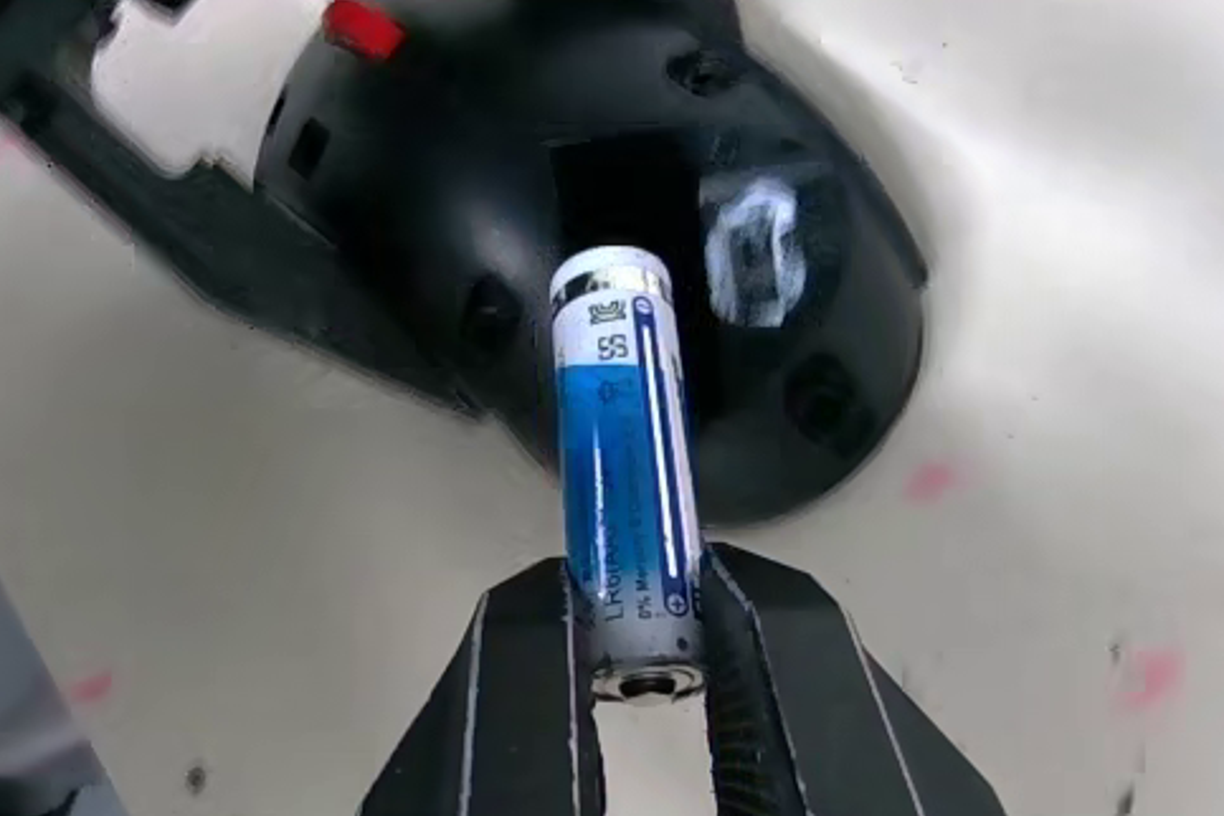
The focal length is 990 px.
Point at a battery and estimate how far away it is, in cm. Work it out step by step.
Position in the image: (627, 459)
Edges: (560, 477), (689, 468)
Size in pixels = √((689 − 560)² + (477 − 468)²) = 129 px
True size ≈ 1.3 cm
Distance from the camera = focal length × true size / size in pixels = 990 × 1.3 / 129 = 10.0 cm
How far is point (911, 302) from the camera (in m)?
0.135
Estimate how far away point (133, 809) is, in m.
0.161
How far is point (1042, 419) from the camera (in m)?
0.134
